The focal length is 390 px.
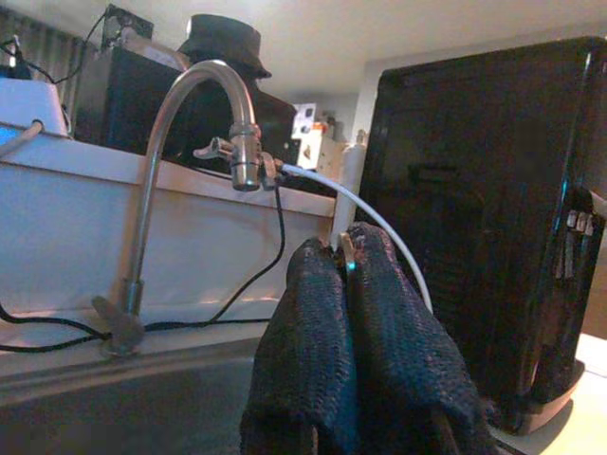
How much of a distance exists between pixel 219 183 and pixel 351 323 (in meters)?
0.462

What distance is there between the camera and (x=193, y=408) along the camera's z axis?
44.8 centimetres

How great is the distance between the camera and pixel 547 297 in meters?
0.423

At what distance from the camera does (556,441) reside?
1.372ft

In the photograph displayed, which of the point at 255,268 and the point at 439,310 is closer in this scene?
the point at 439,310

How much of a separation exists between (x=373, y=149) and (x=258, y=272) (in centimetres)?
26.0

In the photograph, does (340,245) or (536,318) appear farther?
(536,318)

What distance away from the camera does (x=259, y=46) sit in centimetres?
69.0

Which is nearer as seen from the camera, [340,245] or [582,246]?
[340,245]

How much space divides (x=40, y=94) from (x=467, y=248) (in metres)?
0.480

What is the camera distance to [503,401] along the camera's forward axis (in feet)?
1.400

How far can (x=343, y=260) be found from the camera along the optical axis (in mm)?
81

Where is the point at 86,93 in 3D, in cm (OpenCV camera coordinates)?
(-31.1, -19.2, 54.8)

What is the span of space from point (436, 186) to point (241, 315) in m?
0.342

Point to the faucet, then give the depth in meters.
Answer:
[159,130], 0.412 meters

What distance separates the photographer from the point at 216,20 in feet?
2.053

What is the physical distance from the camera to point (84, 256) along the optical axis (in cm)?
44.0

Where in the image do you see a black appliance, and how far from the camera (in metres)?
(473, 236), 0.457 metres

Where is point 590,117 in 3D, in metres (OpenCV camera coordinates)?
(0.302, -0.117, 0.402)
